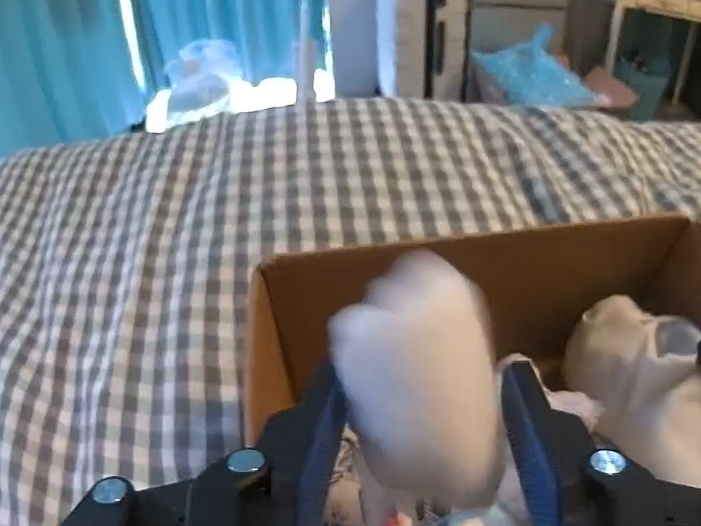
To turn away from the cream sock @ (628, 375), should the wrist camera pan right or left?

left

Suppose the white sock @ (421, 375) stays put and the cream sock @ (628, 375) is blown toward it. Would the cream sock @ (628, 375) drift to the right in the photo?

no

